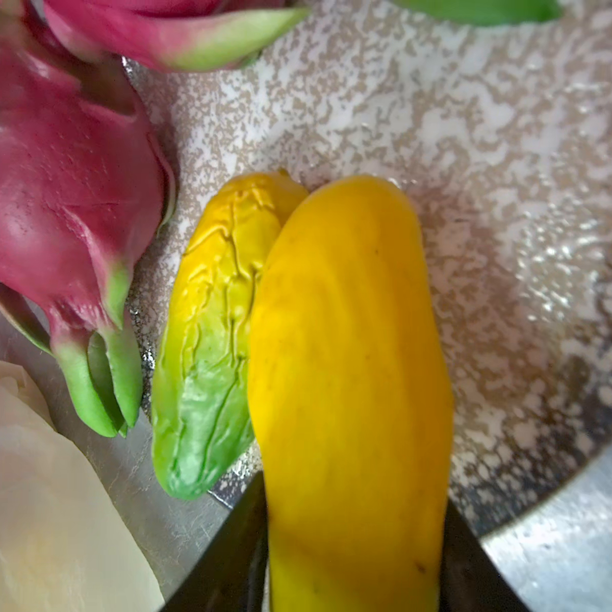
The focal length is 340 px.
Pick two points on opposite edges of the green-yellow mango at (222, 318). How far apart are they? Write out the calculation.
Real span ≈ 12.1 cm
Opposite edges: (183, 499), (254, 173)
Apparent span = √((254 - 183)² + (499 - 173)²) = 334 px
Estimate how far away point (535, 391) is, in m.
0.103
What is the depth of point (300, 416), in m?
0.072
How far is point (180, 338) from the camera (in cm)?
11.5
